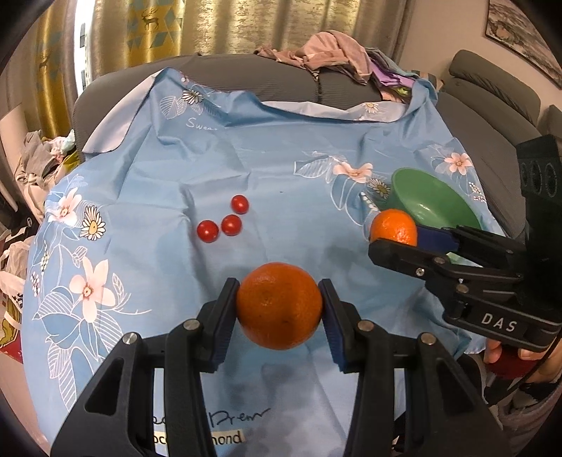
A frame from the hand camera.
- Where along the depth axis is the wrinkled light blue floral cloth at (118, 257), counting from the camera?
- roughly 8.7 in
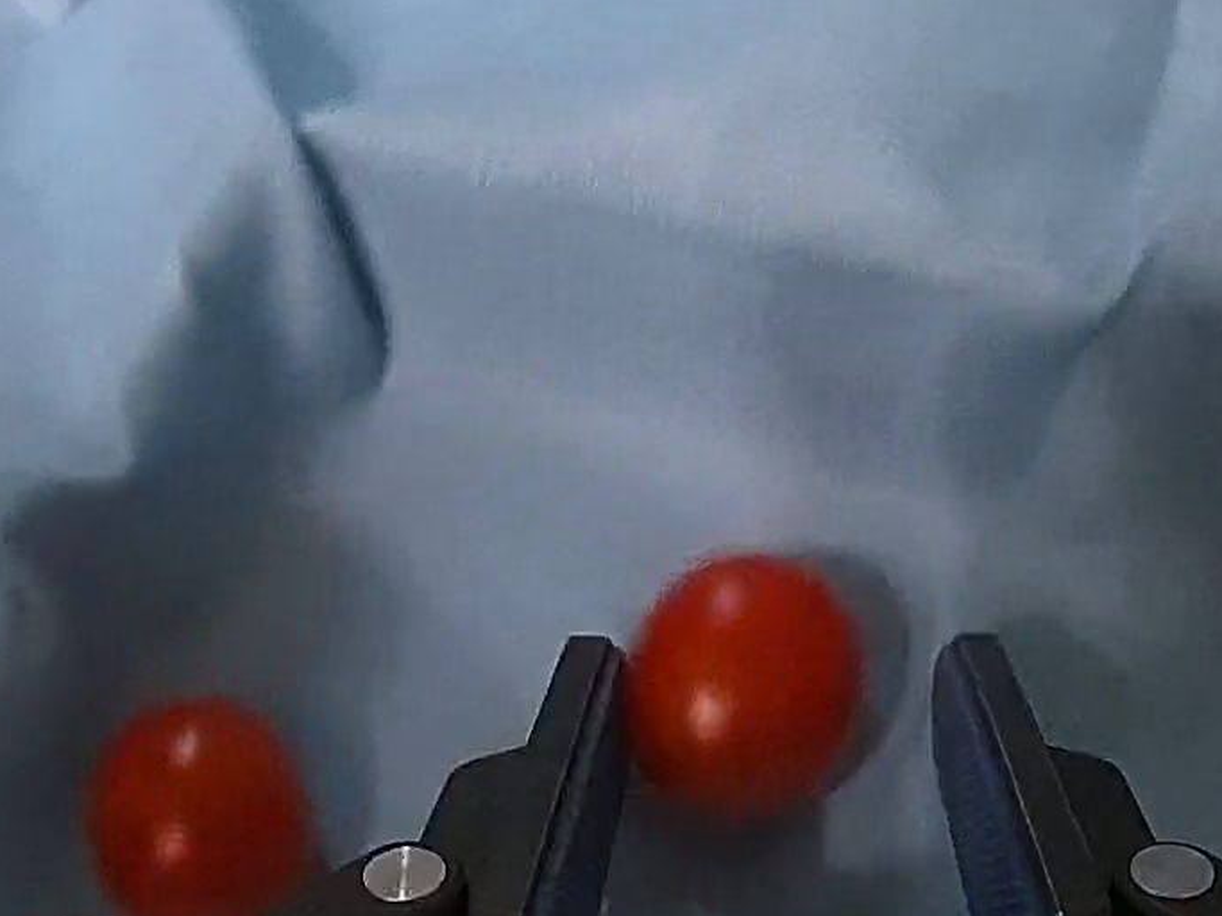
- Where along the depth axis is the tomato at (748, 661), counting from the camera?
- roughly 4.3 in
